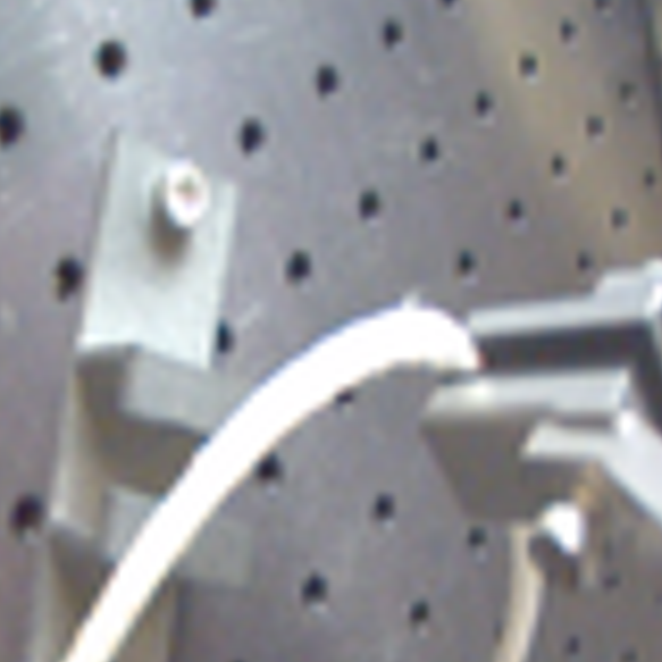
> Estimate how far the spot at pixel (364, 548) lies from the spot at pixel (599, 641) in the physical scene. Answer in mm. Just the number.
109
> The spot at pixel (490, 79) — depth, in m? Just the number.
0.245
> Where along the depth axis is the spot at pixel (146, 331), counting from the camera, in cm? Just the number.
17.2
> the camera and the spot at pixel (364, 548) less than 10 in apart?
Yes
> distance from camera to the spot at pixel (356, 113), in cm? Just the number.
21.3
